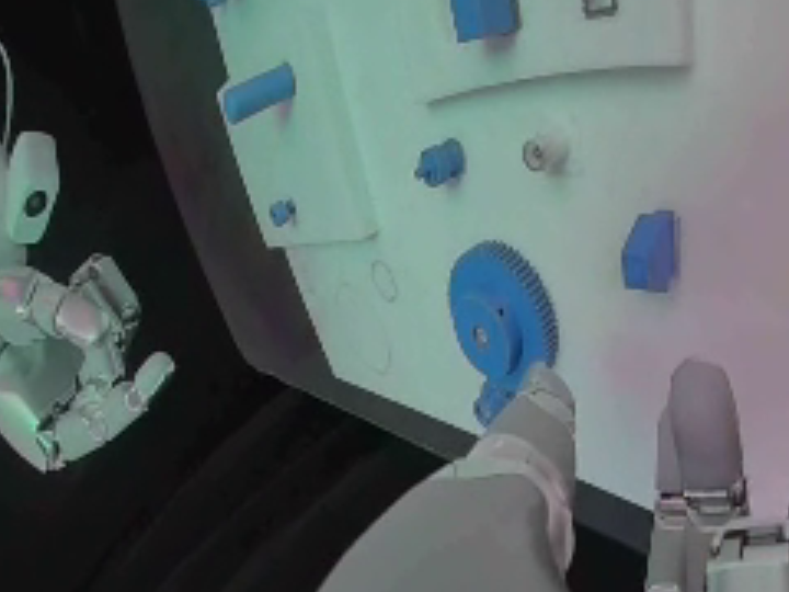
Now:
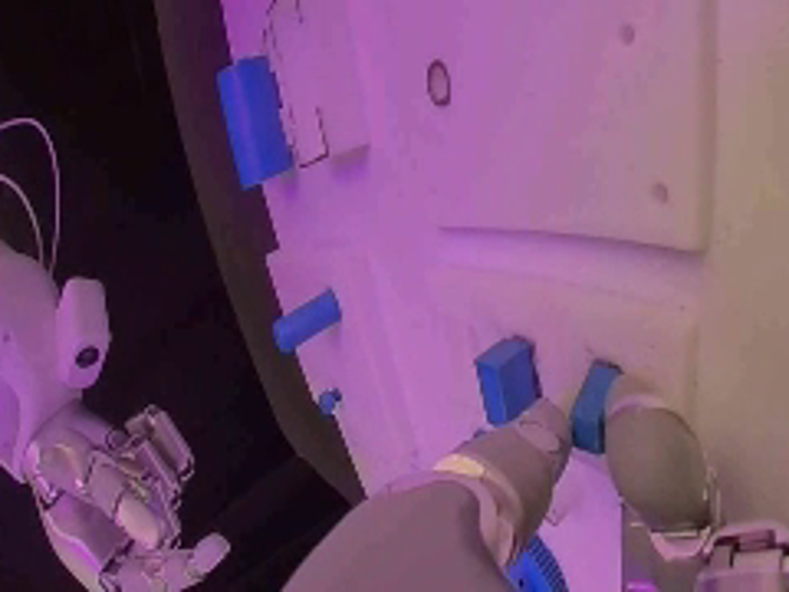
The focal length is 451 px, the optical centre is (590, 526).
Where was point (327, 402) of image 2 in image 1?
[279, 219]
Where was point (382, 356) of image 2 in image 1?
[339, 117]
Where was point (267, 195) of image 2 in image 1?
[219, 24]
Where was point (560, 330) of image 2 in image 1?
out of view
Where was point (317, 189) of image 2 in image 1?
out of view
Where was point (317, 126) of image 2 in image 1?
out of view
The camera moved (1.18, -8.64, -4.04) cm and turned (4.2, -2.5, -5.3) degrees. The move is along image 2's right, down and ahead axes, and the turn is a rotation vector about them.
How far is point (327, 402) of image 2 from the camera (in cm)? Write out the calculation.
Match in image 1: (279, 219)
Lens distortion: too large to triangulate
Depth: about 27.7 cm
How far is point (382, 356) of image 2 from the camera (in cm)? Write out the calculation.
Match in image 1: (339, 117)
Lens distortion: too large to triangulate
Depth: about 22.6 cm
